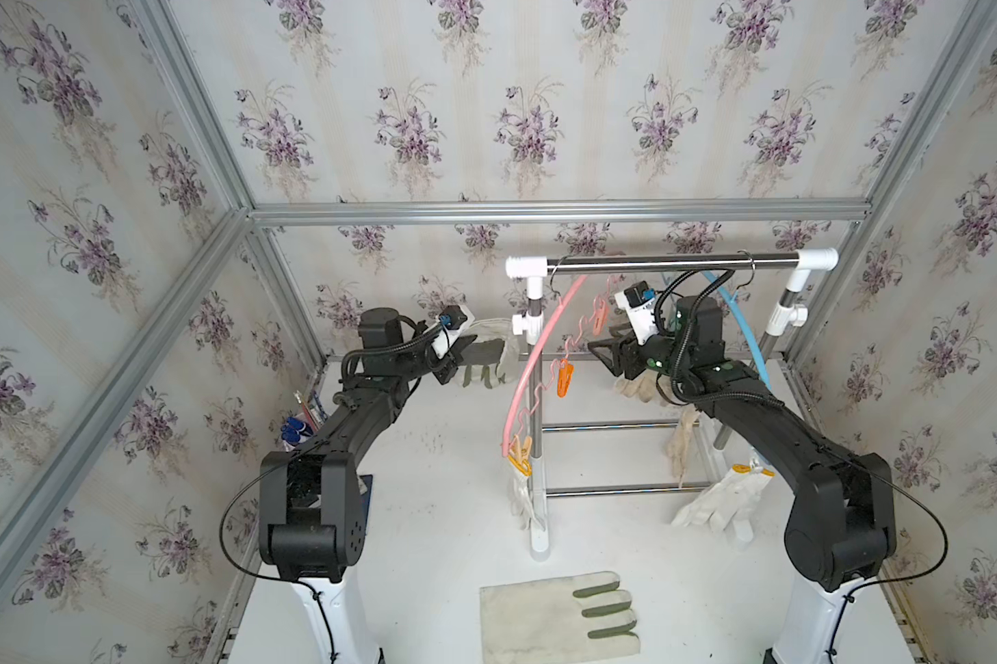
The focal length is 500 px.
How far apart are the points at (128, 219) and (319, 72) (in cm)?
37.1
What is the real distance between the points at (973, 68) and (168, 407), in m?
1.357
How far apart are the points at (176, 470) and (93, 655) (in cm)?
26.8
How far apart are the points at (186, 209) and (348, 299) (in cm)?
36.5
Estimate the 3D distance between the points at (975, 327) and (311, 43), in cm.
113.0
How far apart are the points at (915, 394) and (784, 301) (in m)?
0.399
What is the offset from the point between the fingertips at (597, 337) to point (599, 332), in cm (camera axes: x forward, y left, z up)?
1.6, -0.4, 1.1
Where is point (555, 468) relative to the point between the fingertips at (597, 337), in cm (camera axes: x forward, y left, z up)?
12.3, 7.2, -24.6
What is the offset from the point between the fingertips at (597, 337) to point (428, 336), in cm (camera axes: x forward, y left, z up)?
-4.7, 28.7, -0.5
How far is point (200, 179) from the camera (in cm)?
85.0
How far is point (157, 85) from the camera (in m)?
0.757
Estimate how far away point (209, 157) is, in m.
0.853
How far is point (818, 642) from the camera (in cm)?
59.5
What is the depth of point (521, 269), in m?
0.649
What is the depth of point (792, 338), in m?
1.244
